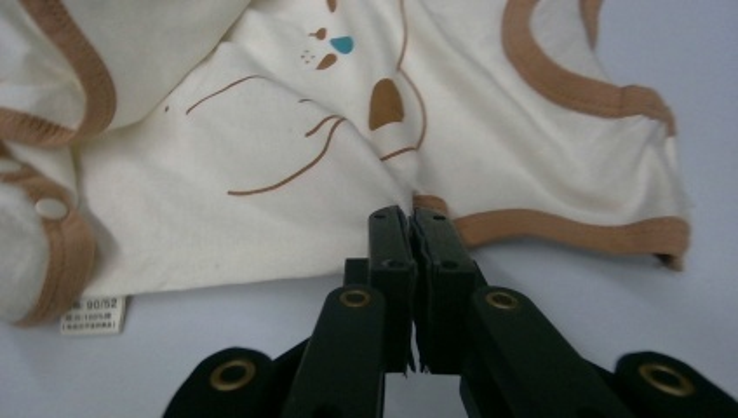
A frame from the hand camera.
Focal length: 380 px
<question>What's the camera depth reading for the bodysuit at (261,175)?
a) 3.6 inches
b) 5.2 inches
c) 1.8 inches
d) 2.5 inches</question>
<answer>b</answer>
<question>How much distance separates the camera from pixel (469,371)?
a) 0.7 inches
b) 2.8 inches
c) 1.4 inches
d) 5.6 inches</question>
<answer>b</answer>
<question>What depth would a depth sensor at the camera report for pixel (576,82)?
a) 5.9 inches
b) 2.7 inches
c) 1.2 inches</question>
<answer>a</answer>
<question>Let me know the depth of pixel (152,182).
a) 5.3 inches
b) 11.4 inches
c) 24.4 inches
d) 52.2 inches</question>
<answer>a</answer>
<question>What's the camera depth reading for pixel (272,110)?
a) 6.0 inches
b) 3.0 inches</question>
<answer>a</answer>
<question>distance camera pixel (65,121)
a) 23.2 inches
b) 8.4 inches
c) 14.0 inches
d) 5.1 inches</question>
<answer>d</answer>
